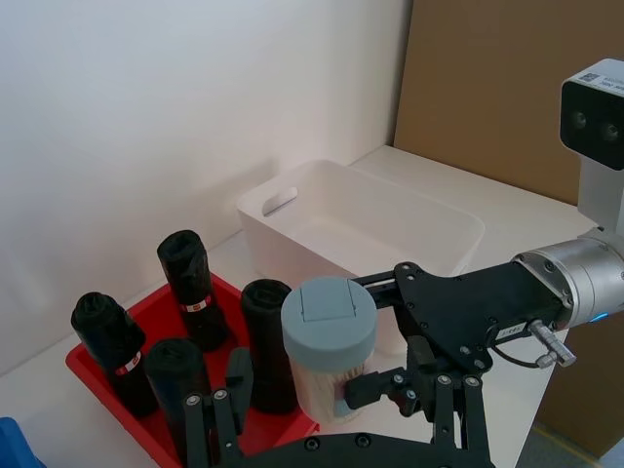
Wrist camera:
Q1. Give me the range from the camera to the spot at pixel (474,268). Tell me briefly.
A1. Approximately 59.8cm.

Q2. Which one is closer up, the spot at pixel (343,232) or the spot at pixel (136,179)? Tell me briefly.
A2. The spot at pixel (136,179), by the look of it.

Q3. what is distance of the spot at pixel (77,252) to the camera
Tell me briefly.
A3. I'd say 45.8cm.

